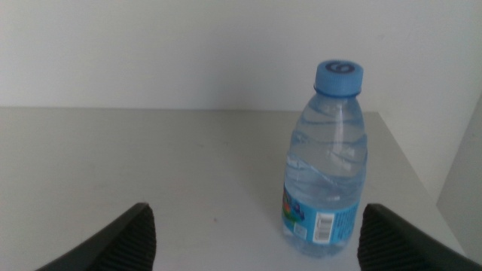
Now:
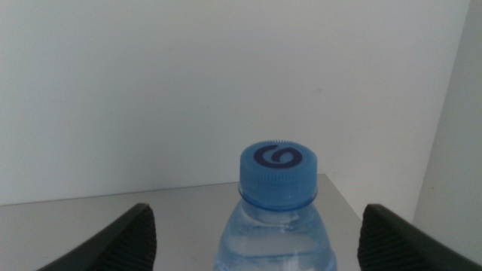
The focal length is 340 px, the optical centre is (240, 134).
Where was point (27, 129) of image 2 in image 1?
[161, 60]
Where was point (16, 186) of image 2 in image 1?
[149, 101]
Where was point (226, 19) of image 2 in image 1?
out of view
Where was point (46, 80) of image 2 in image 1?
[177, 26]
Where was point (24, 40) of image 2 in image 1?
out of view
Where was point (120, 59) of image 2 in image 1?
[229, 12]
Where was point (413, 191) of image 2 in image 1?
[457, 141]
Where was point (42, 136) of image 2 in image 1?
[170, 67]
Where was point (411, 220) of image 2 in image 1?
[453, 166]
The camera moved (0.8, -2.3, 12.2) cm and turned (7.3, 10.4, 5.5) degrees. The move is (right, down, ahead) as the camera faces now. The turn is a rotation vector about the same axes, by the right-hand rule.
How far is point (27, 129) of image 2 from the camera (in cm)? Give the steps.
Match in image 1: (161, 60)
Lens distortion: small
Without the rotation = (161, 60) rotated by (-7.3, -10.4, -5.5) degrees = (89, 112)
Parallax in x = 89 - 27 = 62 px
Pixels from centre = 89 - 240 = -151 px
Depth = (focal length * move right - pixels from centre * move ahead) / parallax = (340 * 0.8 - (-151) * 12.2) / 62 = (272 - (-1842.2)) / 62 = 2114.2 / 62 = 34.1 cm
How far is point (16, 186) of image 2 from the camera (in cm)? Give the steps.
Match in image 1: (149, 101)
Lens distortion: small
Without the rotation = (149, 101) rotated by (-7.3, -10.4, -5.5) degrees = (78, 156)
Parallax in x = 78 - 16 = 62 px
Pixels from centre = 78 - 240 = -162 px
Depth = (focal length * move right - pixels from centre * move ahead) / parallax = (340 * 0.8 - (-162) * 12.2) / 62 = (272 - (-1976.4)) / 62 = 2248.4 / 62 = 36.3 cm
